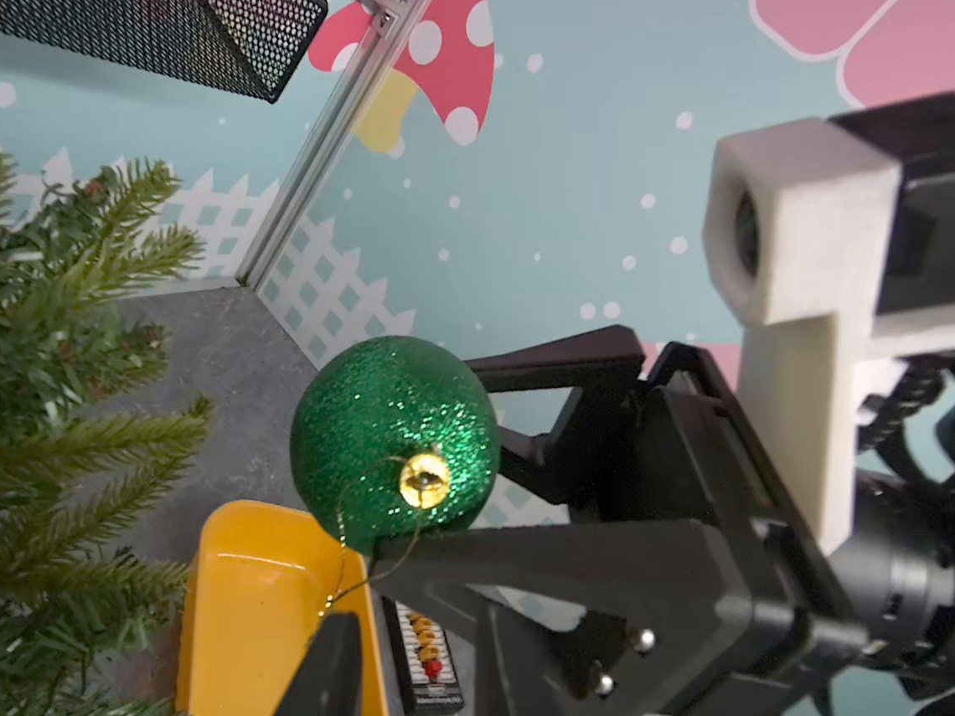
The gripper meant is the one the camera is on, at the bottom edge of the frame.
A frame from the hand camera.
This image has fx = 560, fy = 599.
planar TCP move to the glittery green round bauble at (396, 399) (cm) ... left 0.3, up 2.4
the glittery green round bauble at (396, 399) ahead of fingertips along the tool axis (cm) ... 5.5
